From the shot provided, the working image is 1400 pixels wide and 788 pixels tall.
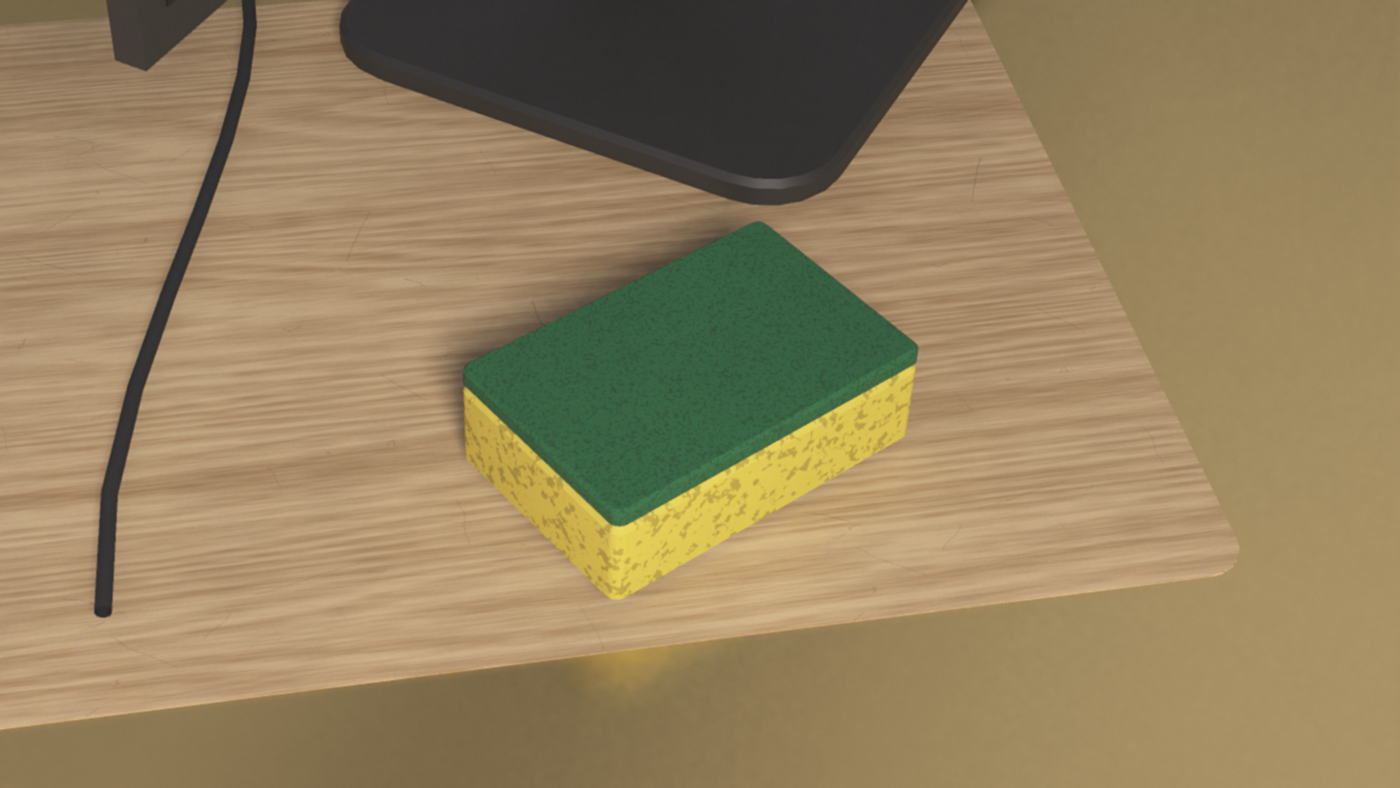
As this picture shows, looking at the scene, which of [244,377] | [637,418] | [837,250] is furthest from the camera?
[837,250]

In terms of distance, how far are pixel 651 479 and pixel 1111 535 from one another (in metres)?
0.125

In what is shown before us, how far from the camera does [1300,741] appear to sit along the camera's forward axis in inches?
22.49

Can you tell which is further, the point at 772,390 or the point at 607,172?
the point at 607,172

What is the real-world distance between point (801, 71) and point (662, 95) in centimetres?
4.5

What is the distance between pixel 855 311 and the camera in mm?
625

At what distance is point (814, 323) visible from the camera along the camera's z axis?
620mm

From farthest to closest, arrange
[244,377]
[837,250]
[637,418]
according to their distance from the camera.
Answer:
[837,250] → [244,377] → [637,418]

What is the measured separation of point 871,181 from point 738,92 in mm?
50

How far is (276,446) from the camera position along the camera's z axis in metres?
0.625

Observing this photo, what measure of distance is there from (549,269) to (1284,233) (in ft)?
0.717

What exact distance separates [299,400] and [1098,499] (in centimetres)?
21.3

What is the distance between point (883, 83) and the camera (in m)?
0.737

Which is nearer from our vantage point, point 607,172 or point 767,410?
point 767,410

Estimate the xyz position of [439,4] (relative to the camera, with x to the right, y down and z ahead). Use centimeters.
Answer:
(-8.2, -12.3, 75.6)

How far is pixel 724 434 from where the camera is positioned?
589mm

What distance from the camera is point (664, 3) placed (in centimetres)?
76.2

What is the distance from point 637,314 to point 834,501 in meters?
0.070

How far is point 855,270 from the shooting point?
27.08 inches

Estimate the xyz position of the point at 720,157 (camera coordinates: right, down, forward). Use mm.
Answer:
(6, -70, 706)

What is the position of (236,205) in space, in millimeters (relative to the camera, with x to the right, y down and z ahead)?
(-135, -55, 695)

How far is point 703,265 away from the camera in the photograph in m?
0.635
